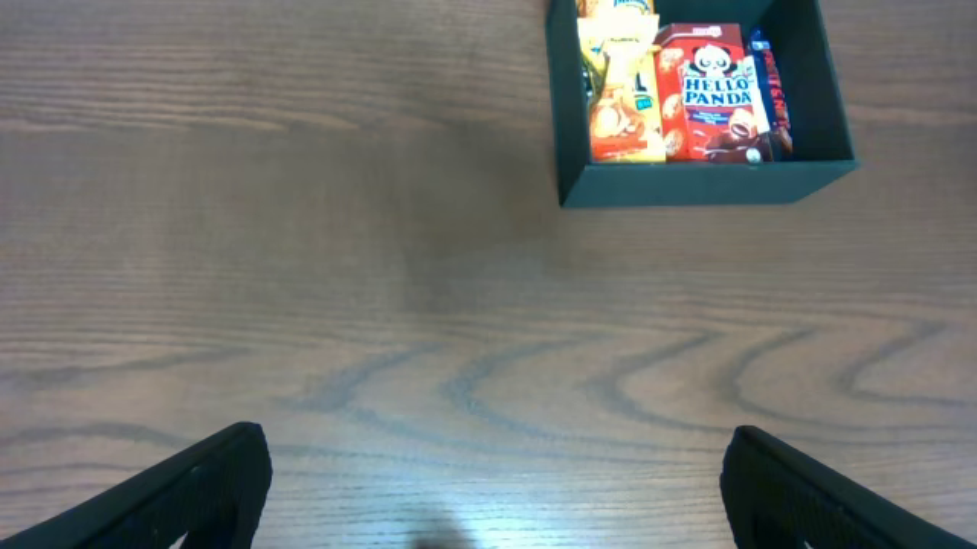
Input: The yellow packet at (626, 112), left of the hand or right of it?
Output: Right.
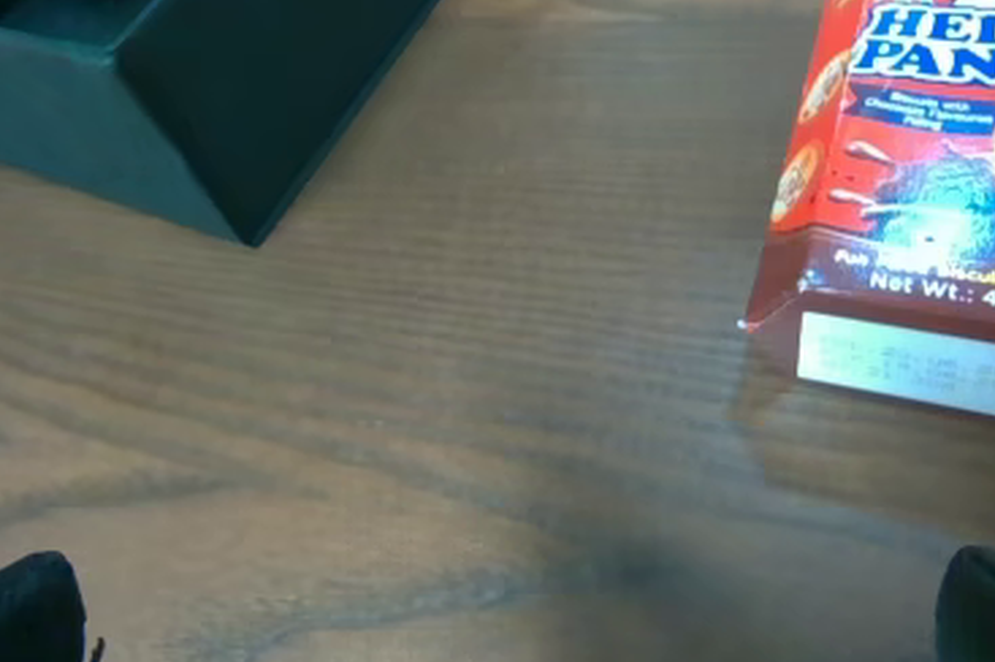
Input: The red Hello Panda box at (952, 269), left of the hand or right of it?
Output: Right.
